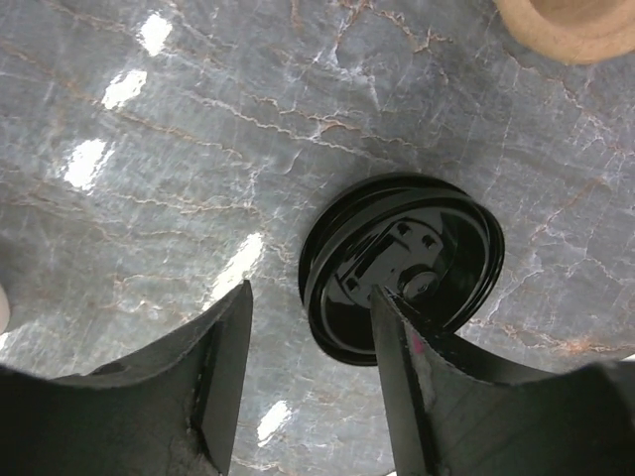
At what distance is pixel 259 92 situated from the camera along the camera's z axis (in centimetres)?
16.6

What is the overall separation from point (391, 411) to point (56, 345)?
0.19 meters

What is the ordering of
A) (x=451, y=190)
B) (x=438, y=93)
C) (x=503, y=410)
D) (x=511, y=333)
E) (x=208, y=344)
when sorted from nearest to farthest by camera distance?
(x=503, y=410), (x=208, y=344), (x=451, y=190), (x=438, y=93), (x=511, y=333)

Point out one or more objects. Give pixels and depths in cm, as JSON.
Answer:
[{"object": "lid", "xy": [437, 248], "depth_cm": 17.7}]

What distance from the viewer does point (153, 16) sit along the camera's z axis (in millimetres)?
153

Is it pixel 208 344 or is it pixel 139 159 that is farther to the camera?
pixel 139 159

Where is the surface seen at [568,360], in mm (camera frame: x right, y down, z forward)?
(152, 73, 231)

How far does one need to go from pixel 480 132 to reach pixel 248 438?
22.2 cm

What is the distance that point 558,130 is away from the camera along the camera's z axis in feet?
0.58

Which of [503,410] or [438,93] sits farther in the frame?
[438,93]

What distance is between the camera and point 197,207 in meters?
0.18

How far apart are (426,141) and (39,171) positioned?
0.18 metres

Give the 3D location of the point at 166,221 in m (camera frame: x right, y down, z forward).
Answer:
(-0.072, -0.008, 0.186)

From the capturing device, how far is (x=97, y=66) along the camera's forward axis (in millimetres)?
159

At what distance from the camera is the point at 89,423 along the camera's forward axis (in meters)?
0.05

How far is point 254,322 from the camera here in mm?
210

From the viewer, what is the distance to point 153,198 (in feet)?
0.59

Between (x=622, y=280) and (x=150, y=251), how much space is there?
0.827ft
